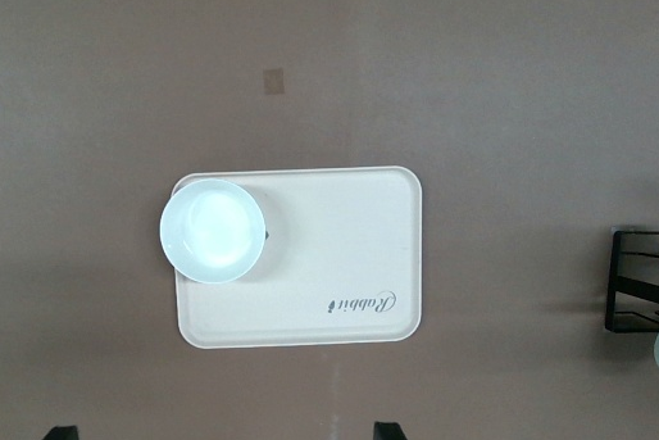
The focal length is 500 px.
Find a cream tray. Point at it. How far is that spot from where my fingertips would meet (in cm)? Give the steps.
Where the fingertips would meet: at (229, 433), depth ≈ 16.4 cm
Cream tray: at (359, 239), depth ≈ 61.8 cm
Ahead = object depth − fingertip depth = 61.8 − 16.4 = 45.4 cm
Right of the fingertips ≈ 13.4 cm
Down from the fingertips ≈ -7.0 cm
Straight-line distance = √(ahead² + right² + down²) = √(45.4² + 13.4² + (-7.0)²) = 47.9 cm
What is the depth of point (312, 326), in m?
0.632
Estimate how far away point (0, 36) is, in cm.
58.4
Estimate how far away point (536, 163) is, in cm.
60.9
